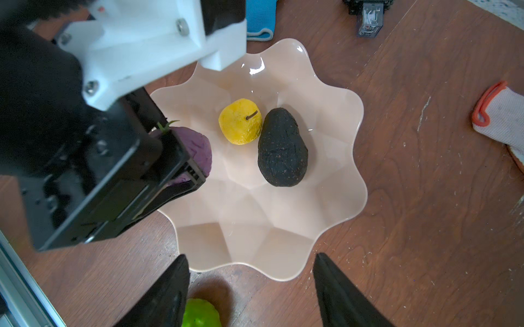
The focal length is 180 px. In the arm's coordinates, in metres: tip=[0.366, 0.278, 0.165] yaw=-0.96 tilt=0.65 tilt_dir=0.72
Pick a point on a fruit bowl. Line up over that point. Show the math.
Fruit bowl: at (246, 221)
Spot straight below the gripper: (259, 225)
Gap right in the image ≈ -0.016 m
Gap up in the image ≈ 0.004 m
Image right, in the arm's axes = (cos(yaw), sin(yaw)) = (cos(-0.96), sin(-0.96)) = (0.574, -0.819)
Image up, in the arm's axes = (-sin(yaw), cos(yaw)) = (0.819, 0.574)
Move = gap right × image right + gap up × image up = -0.016 × (0.574, -0.819) + 0.004 × (0.819, 0.574) = (-0.006, 0.015) m
New position = tip + move = (0.366, 0.278) + (-0.006, 0.015) = (0.360, 0.293) m
Length of the move = √((-0.006)² + 0.015²) = 0.016 m
Already lined up (within 0.02 m)? 0.016 < 0.02, so yes
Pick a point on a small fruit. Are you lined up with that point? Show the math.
Small fruit: at (241, 117)
Spot straight below the gripper: (259, 225)
Gap right in the image ≈ -0.020 m
Gap up in the image ≈ 0.119 m
Image right, in the arm's axes = (cos(yaw), sin(yaw)) = (cos(-0.96), sin(-0.96)) = (0.574, -0.819)
Image up, in the arm's axes = (-sin(yaw), cos(yaw)) = (0.819, 0.574)
Move = gap right × image right + gap up × image up = -0.020 × (0.574, -0.819) + 0.119 × (0.819, 0.574) = (0.086, 0.085) m
New position = tip + move = (0.366, 0.278) + (0.086, 0.085) = (0.452, 0.363) m
Length of the move = √(0.086² + 0.085²) = 0.121 m
Lined up (within 0.02 m)? 0.121 ≥ 0.02, so no
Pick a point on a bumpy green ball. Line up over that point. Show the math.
Bumpy green ball: at (201, 315)
Spot straight below the gripper: (259, 225)
Gap right in the image ≈ -0.064 m
Gap up in the image ≈ -0.086 m
Image right, in the arm's axes = (cos(yaw), sin(yaw)) = (cos(-0.96), sin(-0.96)) = (0.574, -0.819)
Image up, in the arm's axes = (-sin(yaw), cos(yaw)) = (0.819, 0.574)
Move = gap right × image right + gap up × image up = -0.064 × (0.574, -0.819) + (-0.086) × (0.819, 0.574) = (-0.107, 0.003) m
New position = tip + move = (0.366, 0.278) + (-0.107, 0.003) = (0.259, 0.281) m
Length of the move = √((-0.107)² + 0.003²) = 0.107 m
Already lined up (within 0.02 m)? 0.107 ≥ 0.02, so no
